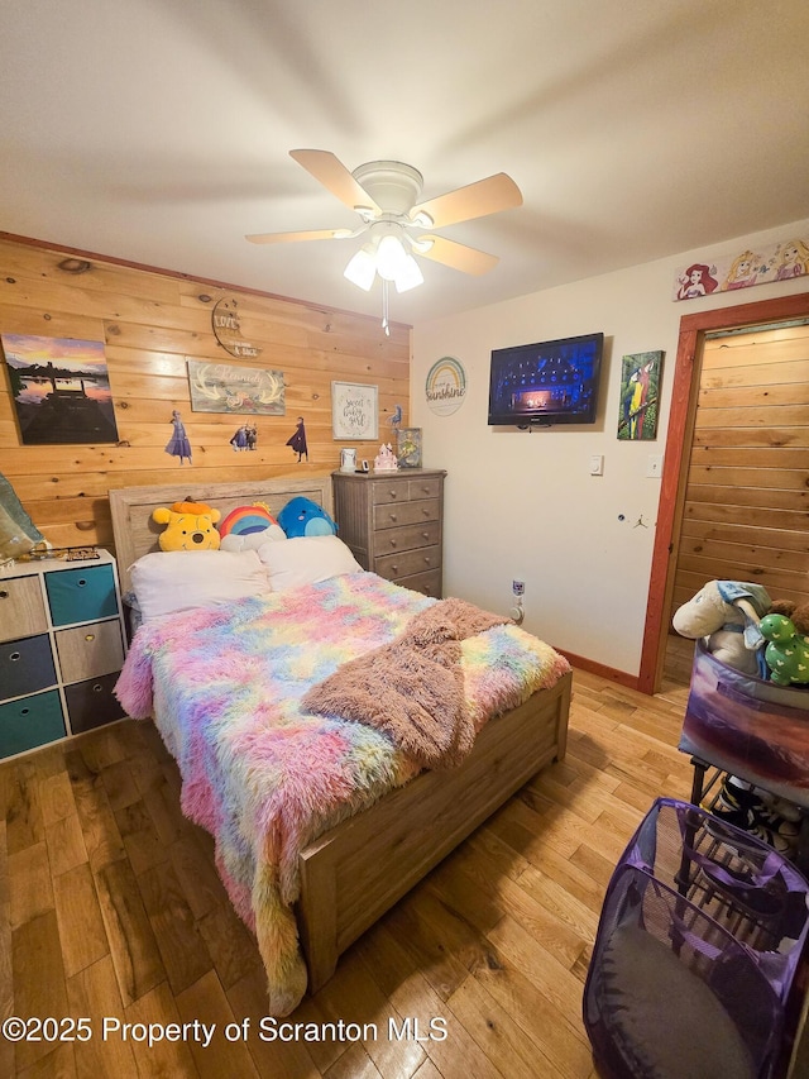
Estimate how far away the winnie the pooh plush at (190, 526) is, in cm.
242.2
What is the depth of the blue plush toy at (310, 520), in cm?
287.1
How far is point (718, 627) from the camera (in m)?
1.23
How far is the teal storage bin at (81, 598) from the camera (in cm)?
205.5
